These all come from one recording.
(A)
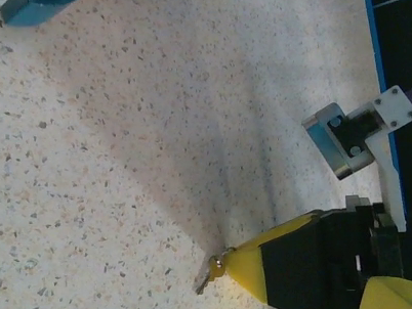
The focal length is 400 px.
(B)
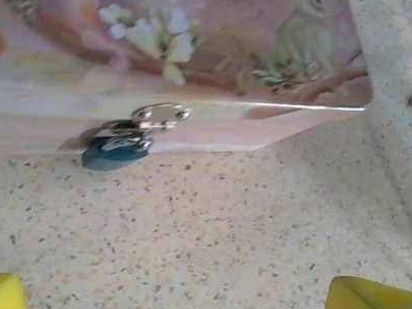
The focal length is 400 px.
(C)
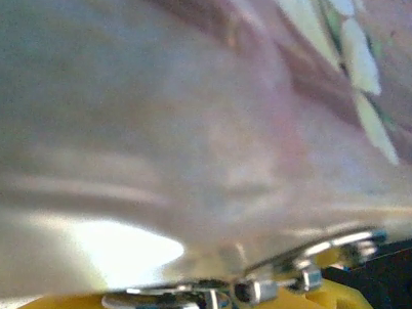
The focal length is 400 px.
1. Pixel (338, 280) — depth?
Pixel (338, 280) sits about 14.0 centimetres away.
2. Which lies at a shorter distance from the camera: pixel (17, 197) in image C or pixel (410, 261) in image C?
Pixel (17, 197) in image C is nearer the lens.
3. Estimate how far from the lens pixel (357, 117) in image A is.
That's 22.7 centimetres.
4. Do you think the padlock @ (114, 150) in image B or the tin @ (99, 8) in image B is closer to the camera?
Should be the tin.
